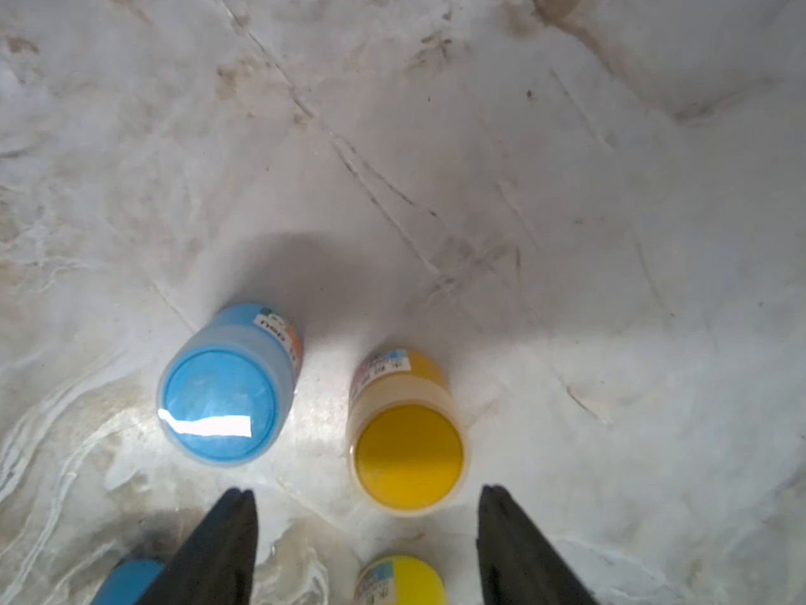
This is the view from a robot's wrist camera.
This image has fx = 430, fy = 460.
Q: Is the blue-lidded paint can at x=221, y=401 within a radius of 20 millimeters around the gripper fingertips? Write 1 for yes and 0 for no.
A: 0
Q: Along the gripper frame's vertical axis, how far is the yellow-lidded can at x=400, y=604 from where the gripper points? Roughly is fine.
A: 7 centimeters down.
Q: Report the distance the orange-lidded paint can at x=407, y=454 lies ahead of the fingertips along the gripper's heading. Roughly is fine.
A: About 2 centimeters.
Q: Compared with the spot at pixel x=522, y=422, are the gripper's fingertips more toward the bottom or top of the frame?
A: Bottom.
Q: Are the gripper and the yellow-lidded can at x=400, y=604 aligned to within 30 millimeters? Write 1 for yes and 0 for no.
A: 0
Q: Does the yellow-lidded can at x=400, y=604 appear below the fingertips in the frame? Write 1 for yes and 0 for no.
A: 1.
